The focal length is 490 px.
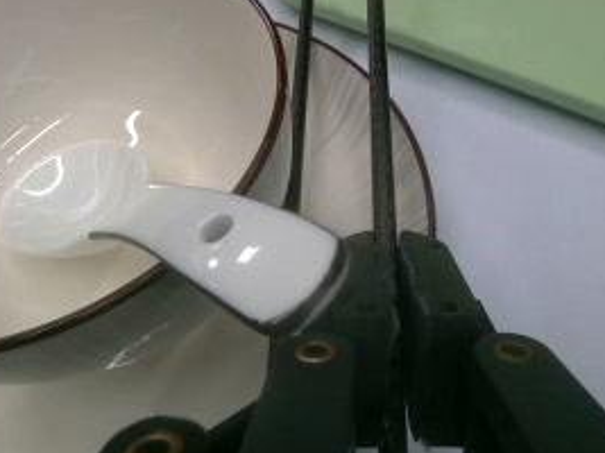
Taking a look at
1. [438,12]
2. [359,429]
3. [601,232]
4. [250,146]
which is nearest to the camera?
[359,429]

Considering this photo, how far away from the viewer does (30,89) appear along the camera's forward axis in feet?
0.496

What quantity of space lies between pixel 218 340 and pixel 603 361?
0.380ft

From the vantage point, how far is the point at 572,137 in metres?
0.181

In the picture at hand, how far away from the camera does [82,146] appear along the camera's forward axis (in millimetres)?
157

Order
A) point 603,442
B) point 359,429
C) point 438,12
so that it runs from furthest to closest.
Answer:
point 438,12, point 359,429, point 603,442

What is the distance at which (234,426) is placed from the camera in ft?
0.221

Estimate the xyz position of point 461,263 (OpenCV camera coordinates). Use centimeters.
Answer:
(5.3, 1.2, 15.9)

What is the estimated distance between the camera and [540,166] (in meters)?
0.176

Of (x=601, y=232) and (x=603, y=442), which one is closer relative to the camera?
(x=603, y=442)

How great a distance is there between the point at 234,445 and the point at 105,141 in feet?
0.390

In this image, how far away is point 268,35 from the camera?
115 millimetres

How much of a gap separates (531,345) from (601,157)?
0.458 ft

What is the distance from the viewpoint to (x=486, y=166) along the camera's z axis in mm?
178

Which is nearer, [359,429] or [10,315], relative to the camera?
[359,429]

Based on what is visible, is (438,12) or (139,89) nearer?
(139,89)

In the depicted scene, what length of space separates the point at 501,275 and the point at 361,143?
0.209 ft

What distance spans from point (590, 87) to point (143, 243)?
0.608 feet

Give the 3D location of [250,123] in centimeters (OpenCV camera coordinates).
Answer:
(-1.4, -2.8, 13.4)

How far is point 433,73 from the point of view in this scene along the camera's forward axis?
0.670 ft

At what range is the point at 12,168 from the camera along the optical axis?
0.500ft

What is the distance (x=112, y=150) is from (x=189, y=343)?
0.209ft

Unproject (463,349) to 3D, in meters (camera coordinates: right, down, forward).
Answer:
(0.025, 0.019, 0.073)
